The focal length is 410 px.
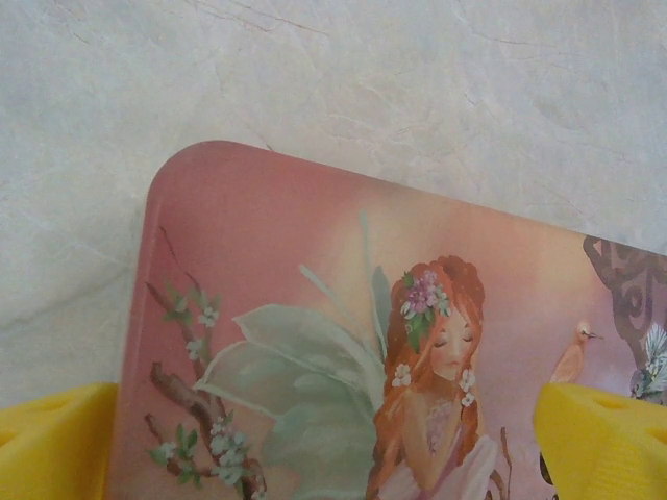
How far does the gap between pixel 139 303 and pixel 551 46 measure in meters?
0.294

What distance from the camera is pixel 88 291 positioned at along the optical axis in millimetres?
141

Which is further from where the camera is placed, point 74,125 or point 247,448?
point 74,125

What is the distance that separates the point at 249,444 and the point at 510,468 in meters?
0.080

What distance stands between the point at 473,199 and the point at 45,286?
20.4 cm

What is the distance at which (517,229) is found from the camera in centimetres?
12.2

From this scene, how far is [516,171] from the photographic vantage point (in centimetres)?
24.6

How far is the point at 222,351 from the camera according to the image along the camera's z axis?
0.273ft

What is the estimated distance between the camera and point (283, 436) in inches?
3.41

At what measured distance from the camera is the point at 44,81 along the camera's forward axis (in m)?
0.135

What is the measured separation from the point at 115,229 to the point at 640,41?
389 mm

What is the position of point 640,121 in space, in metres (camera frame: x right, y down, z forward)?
(0.242, -0.101, 0.313)

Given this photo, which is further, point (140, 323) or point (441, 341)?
point (441, 341)

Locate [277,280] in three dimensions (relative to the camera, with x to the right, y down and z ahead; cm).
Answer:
(-1.1, 0.6, 8.8)

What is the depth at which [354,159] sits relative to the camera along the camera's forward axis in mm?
192

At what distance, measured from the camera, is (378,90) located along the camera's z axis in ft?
0.650

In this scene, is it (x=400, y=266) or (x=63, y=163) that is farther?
(x=63, y=163)

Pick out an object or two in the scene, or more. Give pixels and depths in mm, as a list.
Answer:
- fairy lid (313, 313): 91 mm
